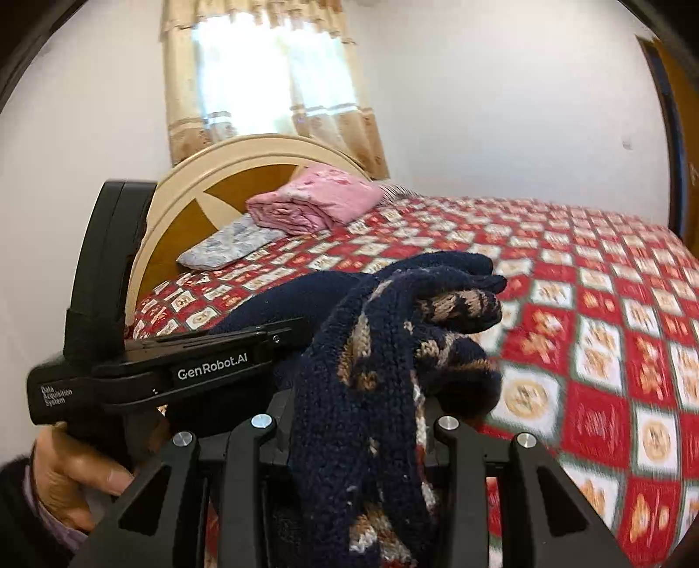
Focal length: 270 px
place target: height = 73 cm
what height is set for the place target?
73 cm
More than 50 cm between the camera and point (x=492, y=330)? (yes/no)
no
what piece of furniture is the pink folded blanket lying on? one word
bed
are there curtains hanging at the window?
Yes, there are curtains at the window.
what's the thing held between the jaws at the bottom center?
a navy patterned knit garment
